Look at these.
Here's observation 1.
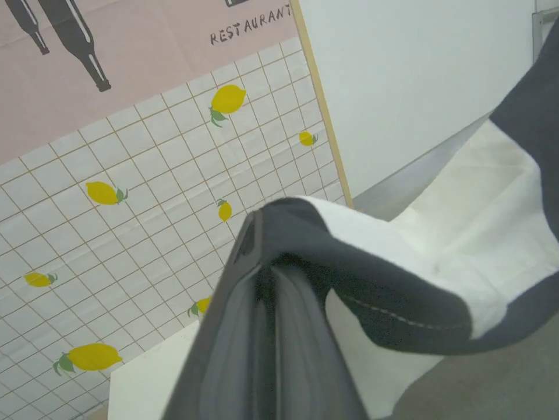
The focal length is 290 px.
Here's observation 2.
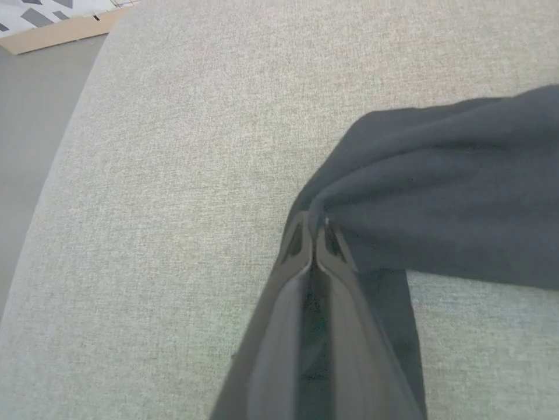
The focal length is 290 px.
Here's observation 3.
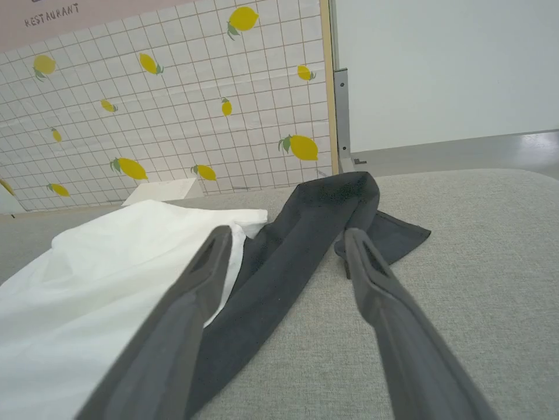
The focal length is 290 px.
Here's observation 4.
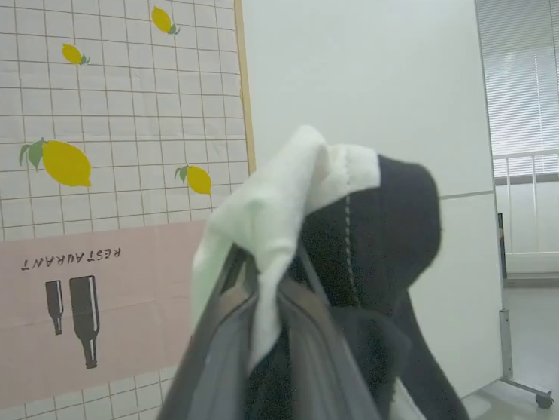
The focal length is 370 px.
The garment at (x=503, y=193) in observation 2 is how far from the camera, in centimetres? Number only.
13

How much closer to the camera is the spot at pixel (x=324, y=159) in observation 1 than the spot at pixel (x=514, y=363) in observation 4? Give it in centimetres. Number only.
120

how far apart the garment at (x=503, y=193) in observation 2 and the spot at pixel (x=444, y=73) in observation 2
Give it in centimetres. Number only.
8

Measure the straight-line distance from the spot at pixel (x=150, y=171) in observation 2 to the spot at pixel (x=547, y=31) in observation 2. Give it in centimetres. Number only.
27

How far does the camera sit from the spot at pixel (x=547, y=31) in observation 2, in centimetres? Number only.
15

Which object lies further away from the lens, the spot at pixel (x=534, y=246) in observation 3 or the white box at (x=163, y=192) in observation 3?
white box at (x=163, y=192) in observation 3

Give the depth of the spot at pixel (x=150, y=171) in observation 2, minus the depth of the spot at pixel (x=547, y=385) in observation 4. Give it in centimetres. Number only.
-144

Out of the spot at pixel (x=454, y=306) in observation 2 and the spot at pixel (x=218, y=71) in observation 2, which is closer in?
spot at pixel (x=454, y=306) in observation 2

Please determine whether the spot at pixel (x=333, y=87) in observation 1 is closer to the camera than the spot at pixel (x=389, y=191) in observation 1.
Yes.

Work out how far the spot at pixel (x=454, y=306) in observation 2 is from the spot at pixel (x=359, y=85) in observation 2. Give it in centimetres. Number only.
14

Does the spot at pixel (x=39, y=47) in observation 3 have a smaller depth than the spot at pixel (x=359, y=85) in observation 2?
No.

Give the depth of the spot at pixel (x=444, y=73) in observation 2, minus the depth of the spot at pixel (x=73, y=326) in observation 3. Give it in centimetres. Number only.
-8

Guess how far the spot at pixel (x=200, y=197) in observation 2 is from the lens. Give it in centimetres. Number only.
19

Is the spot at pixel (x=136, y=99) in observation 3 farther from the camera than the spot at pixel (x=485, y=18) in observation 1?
No.

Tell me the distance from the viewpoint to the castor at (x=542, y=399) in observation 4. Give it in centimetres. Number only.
149

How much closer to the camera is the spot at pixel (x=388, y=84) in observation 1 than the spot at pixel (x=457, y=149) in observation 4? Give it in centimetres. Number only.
57

